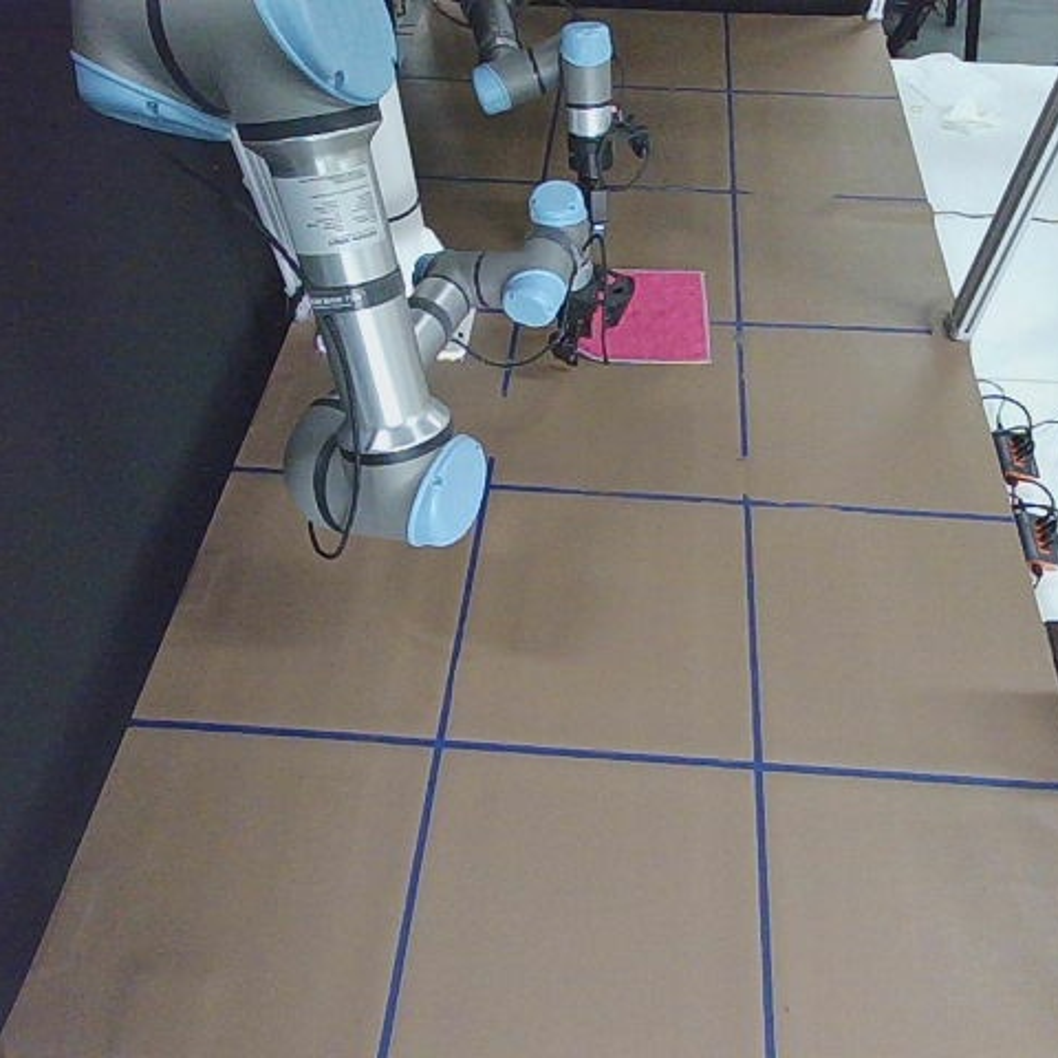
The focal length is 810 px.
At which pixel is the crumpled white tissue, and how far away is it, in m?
(968, 122), 2.038 m
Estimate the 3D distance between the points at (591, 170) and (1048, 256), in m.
1.061
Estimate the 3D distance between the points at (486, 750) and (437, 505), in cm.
38.3
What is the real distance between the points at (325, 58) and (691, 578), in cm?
78.6
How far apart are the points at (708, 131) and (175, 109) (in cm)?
144.6
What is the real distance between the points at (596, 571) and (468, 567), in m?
0.185
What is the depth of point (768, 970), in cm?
88.2
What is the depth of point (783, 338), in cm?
145.5
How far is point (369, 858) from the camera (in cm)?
94.7
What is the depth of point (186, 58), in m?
0.611
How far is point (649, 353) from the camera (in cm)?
142.0
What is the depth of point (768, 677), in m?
1.078
